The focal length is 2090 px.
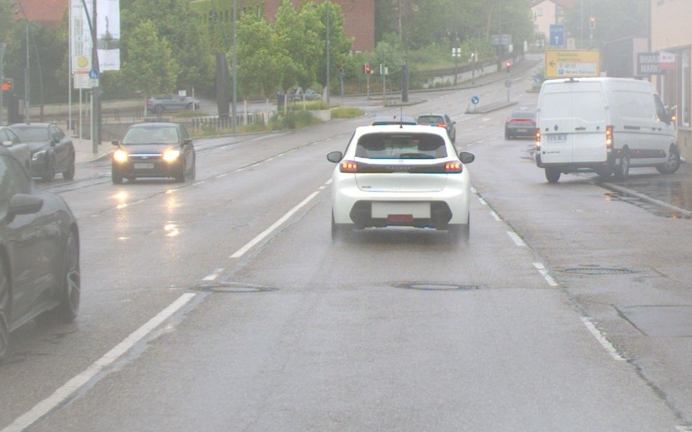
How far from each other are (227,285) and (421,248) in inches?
236

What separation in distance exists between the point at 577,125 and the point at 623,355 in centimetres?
3659

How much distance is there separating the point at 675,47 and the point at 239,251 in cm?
4276

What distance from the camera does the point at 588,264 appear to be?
71.5 feet

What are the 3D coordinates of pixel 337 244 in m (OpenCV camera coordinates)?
(-0.10, 0.32, 24.46)

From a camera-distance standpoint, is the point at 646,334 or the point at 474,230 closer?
the point at 646,334

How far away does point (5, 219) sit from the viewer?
510 inches

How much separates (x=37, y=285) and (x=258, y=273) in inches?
279

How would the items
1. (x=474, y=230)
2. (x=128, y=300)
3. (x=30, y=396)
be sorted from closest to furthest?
1. (x=30, y=396)
2. (x=128, y=300)
3. (x=474, y=230)

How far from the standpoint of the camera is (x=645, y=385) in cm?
1224

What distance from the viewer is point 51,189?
1308 centimetres

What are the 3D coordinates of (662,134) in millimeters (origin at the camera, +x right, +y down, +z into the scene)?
(7851, -2016, 51745)

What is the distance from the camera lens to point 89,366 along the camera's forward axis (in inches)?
517

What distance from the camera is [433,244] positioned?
974 inches

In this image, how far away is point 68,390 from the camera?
11.8 m

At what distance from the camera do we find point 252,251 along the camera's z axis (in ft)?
76.9

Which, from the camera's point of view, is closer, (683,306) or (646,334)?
(646,334)

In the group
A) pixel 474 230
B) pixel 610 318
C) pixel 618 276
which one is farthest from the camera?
pixel 474 230

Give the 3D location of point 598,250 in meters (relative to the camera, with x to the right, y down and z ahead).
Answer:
(2.90, 0.40, 24.03)

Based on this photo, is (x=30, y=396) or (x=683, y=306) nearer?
(x=30, y=396)

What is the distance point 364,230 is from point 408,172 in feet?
2.81

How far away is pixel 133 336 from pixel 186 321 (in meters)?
0.93

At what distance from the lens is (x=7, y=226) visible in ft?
42.4
